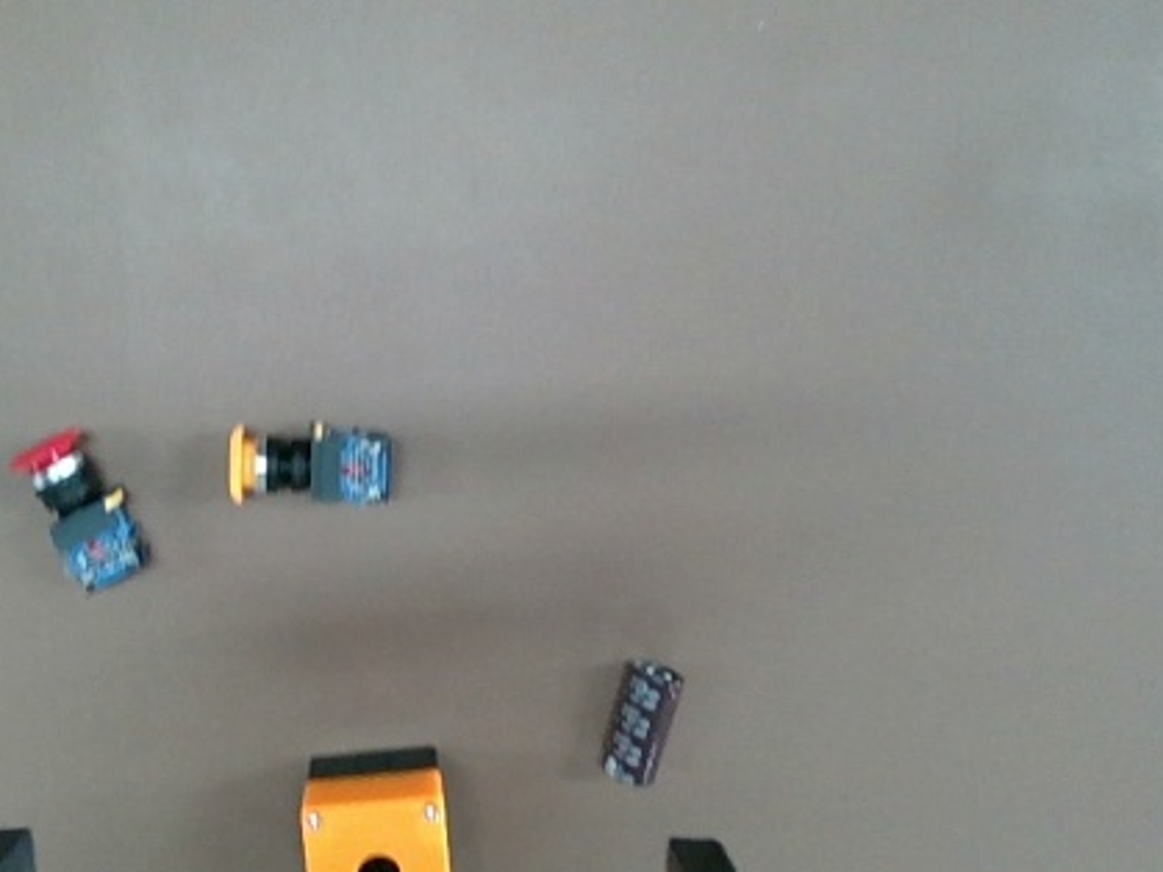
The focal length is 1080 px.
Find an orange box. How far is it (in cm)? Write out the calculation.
Location: (373, 803)
Edge pixels: (306, 856), (447, 842)
Size in the image = sqrt((447 - 306)^2 + (856 - 842)^2) = 142 px
Actual size ≈ 7.1 cm
Distance = focal length * actual size / size in the image = 1080 * 7.1 / 142 = 54.0 cm
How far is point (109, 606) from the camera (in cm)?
57.3
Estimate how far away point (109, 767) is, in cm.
58.9
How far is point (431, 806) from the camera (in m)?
0.54
